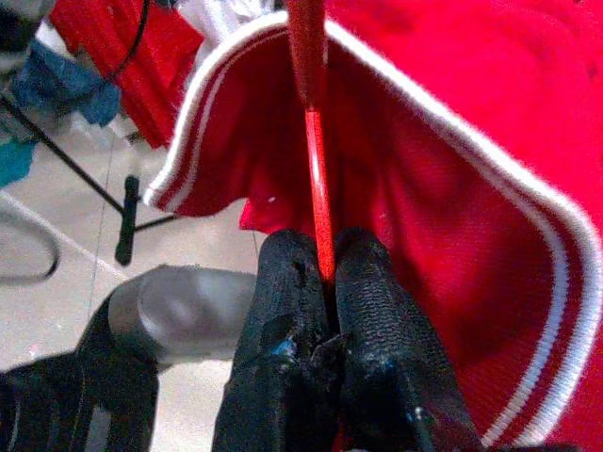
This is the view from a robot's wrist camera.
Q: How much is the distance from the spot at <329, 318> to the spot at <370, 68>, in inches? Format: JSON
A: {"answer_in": 2.2}
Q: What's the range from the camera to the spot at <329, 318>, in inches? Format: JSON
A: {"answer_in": 2.9}
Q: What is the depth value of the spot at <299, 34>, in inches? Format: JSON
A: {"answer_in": 2.9}
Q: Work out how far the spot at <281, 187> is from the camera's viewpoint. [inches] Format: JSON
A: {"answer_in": 6.0}
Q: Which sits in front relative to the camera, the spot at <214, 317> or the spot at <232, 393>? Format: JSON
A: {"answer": "spot at <232, 393>"}
